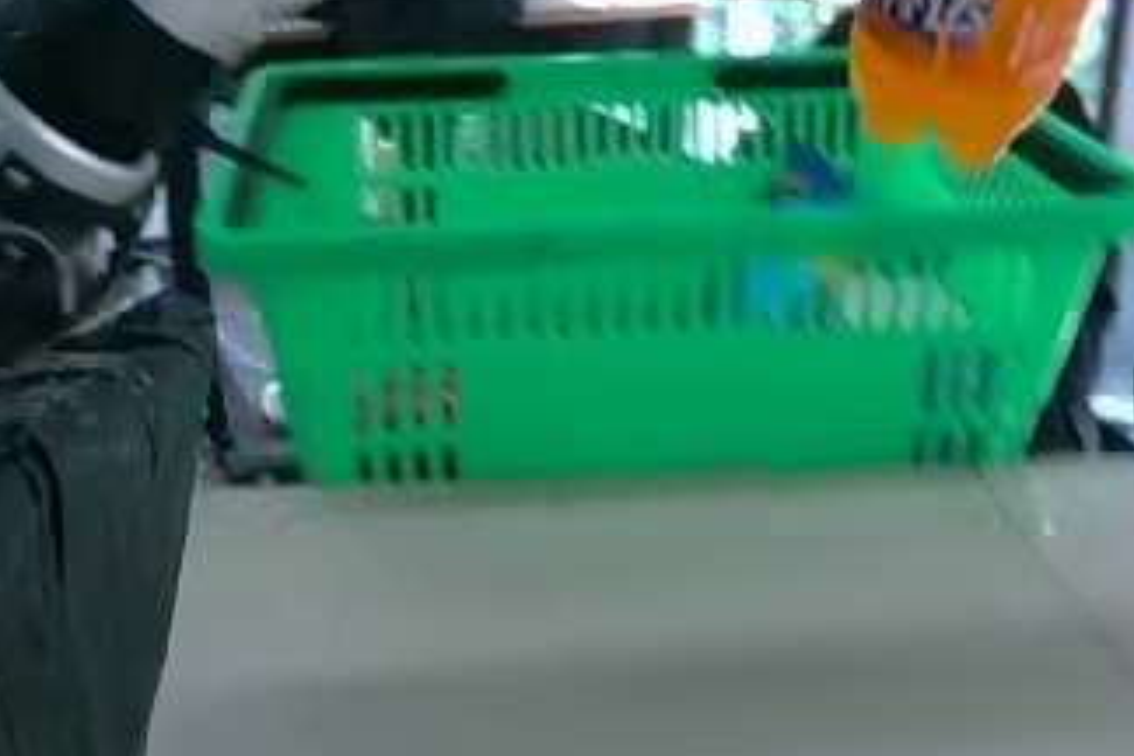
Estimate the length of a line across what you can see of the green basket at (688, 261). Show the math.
Actual size: about 37.6 cm
Edge pixels: (216, 273), (1118, 252)
Apparent size = sqrt((1118 - 216)^2 + (273 - 252)^2) = 902 px
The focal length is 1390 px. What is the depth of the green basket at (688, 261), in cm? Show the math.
Depth = focal length * actual size / apparent size = 1390 * 37.6 / 902 = 57.9 cm
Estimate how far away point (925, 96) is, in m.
0.402
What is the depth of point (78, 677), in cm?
7.4
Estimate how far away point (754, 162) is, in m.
0.790
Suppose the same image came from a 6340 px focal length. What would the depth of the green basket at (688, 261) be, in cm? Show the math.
Depth = focal length * actual size / apparent size = 6340 * 37.6 / 902 = 264.3 cm
